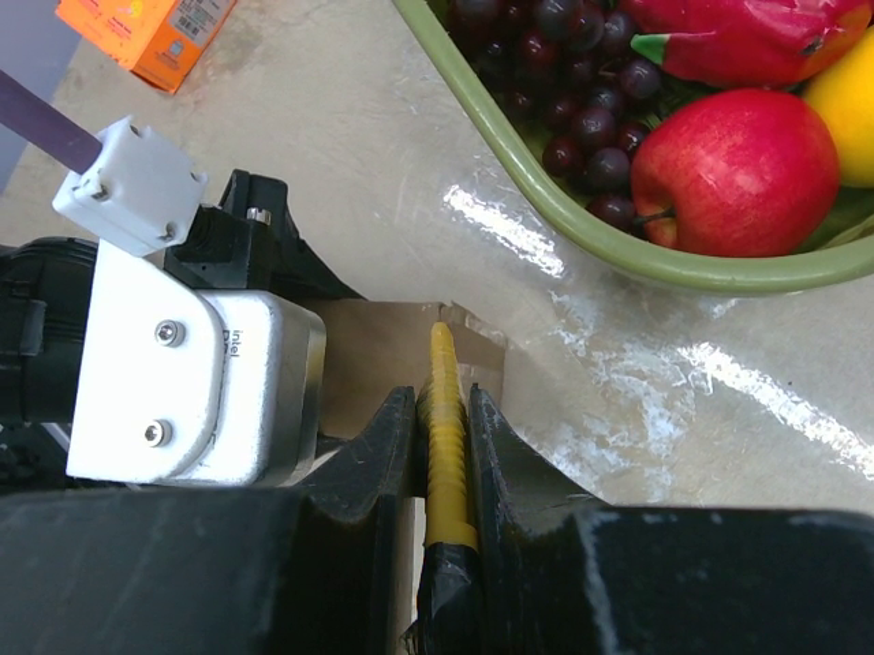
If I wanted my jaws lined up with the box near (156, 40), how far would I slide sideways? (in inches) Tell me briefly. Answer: Just about 8.4 in left.
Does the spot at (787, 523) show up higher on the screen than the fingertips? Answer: No.
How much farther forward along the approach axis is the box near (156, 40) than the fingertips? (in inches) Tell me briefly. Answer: Roughly 13.2 in ahead of the tips.
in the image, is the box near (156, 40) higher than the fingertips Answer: Yes.
